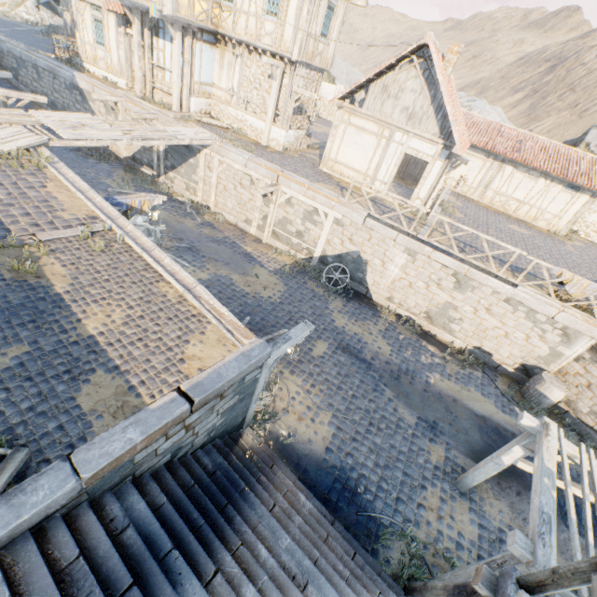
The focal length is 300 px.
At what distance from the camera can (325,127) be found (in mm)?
27547

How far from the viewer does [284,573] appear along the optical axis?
452 cm

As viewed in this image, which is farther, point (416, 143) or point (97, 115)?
point (97, 115)

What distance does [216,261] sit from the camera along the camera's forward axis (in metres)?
12.6

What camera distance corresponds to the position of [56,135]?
17.4 metres

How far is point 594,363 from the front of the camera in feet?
33.8

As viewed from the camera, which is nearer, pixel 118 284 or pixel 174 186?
pixel 118 284

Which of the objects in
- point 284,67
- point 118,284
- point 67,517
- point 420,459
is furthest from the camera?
point 284,67

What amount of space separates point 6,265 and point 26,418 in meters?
3.21

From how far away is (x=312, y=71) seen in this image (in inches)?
616

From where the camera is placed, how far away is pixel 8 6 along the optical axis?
33719 mm

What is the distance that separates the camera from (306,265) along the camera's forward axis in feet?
46.6

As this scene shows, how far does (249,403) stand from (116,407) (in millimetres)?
2982

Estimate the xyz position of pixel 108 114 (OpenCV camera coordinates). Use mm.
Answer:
(-10493, -10184, 16500)

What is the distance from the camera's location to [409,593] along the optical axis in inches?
219

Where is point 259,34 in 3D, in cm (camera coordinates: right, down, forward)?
(-180, -1230, 1388)

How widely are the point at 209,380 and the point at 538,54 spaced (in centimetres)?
9564

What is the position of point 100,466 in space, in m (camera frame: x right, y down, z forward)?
(-2.25, 1.91, 3.39)

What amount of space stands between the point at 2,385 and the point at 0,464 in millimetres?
1043

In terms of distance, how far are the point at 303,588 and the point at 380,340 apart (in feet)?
26.9

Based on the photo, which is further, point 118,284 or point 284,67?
point 284,67

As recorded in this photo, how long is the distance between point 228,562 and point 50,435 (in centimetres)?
290

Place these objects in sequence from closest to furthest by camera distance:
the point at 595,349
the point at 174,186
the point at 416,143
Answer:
1. the point at 595,349
2. the point at 416,143
3. the point at 174,186
